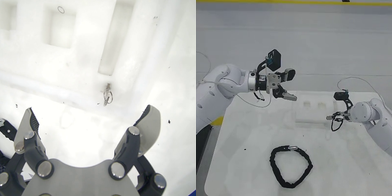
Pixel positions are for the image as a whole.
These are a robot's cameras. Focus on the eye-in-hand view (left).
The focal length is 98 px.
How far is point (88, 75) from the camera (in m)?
0.151
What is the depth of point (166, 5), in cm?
9.7
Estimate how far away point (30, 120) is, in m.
0.101
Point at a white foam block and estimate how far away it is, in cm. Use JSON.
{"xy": [25, 66], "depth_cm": 16.4}
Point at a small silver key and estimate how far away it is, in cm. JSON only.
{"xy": [107, 96], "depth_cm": 15.2}
